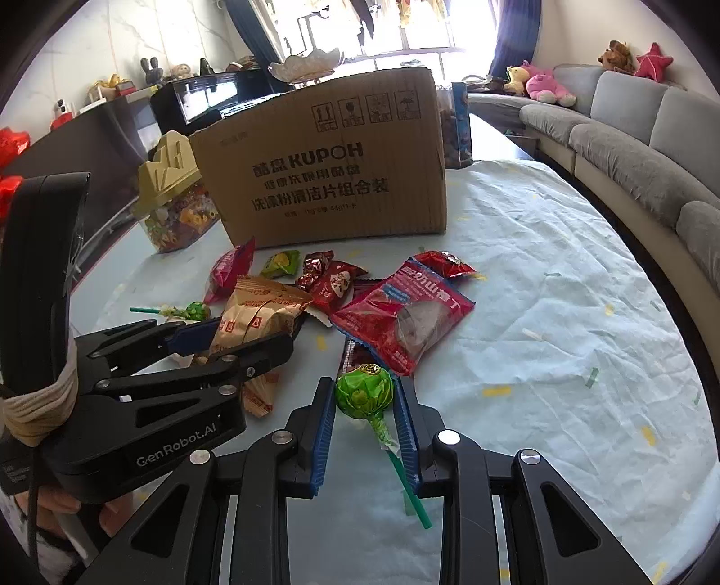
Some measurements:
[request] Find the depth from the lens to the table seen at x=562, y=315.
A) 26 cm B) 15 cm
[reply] B
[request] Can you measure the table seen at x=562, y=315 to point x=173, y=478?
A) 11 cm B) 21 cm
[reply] B
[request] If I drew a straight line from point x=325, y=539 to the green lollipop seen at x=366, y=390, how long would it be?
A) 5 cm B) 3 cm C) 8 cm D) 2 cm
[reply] C
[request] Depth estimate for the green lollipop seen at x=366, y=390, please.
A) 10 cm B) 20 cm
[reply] A
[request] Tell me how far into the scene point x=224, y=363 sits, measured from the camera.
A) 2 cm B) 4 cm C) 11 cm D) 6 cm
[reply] C
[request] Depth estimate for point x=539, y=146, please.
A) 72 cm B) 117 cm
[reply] B
